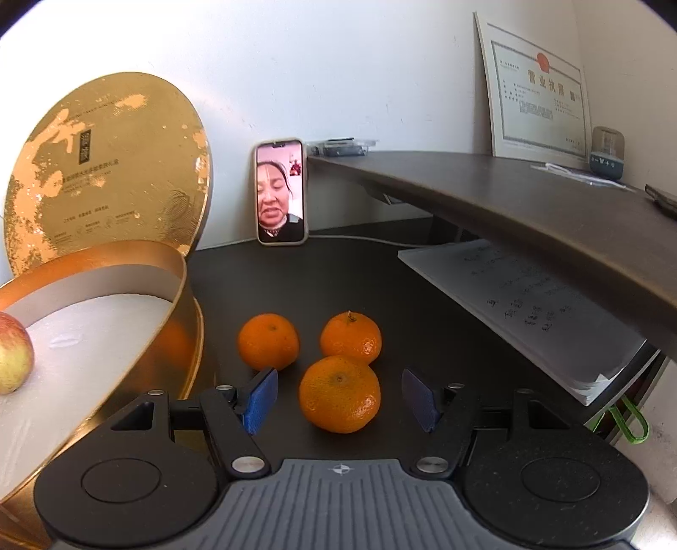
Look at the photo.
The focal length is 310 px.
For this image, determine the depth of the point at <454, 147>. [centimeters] About 52.6cm
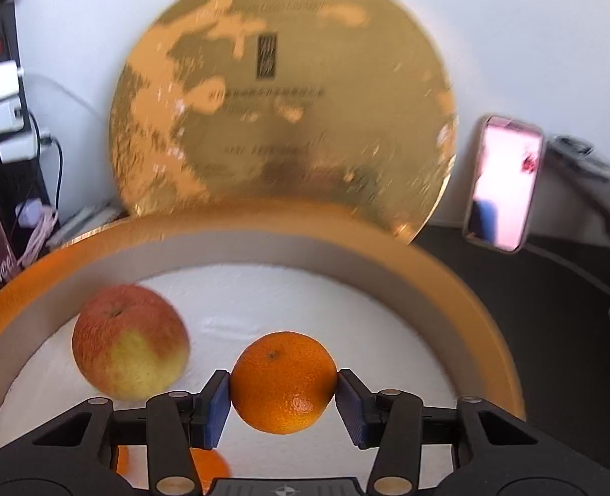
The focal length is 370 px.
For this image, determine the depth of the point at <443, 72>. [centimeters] About 30.6cm
